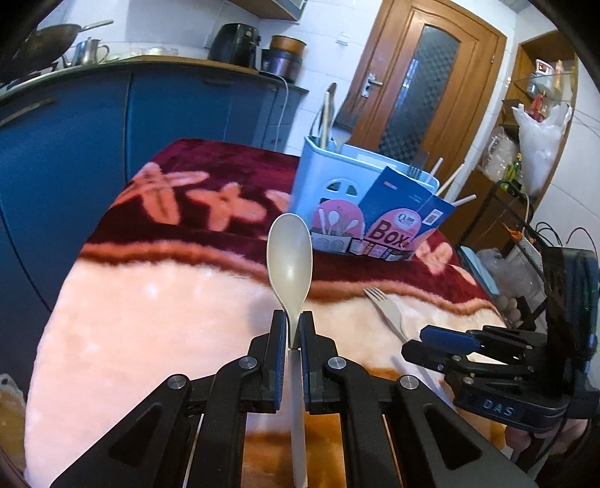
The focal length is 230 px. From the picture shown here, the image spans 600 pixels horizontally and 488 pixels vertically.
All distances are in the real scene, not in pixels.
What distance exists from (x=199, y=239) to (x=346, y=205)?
14.4cm

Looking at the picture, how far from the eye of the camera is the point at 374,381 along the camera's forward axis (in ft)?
0.23

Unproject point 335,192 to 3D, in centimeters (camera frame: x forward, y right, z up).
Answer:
(21.2, 3.9, 6.1)

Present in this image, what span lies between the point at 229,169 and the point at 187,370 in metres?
0.31

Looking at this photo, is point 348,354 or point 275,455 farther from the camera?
point 348,354

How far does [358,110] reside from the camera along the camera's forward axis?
121.8 cm

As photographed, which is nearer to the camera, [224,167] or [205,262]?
[205,262]

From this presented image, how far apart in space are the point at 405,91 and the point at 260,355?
159.0cm

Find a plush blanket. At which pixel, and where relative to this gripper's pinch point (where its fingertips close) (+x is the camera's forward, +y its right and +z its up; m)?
[150,300], offset (0.017, -0.108, 0.002)

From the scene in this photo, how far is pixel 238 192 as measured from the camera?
297 mm

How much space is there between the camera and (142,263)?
168 mm

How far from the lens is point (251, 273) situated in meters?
0.20

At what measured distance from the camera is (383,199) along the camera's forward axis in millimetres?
201

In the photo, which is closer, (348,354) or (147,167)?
(348,354)

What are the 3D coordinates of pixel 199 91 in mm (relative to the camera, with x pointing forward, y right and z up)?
(558, -305, 529)

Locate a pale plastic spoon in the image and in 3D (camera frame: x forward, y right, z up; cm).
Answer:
(290, 255), at (13.8, -0.3, 0.1)

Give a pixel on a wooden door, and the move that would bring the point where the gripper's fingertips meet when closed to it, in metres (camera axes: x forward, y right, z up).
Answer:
(424, 86), offset (0.841, 0.800, 1.083)

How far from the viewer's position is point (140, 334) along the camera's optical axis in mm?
126

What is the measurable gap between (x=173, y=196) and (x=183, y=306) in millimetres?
163

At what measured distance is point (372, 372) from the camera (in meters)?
0.16
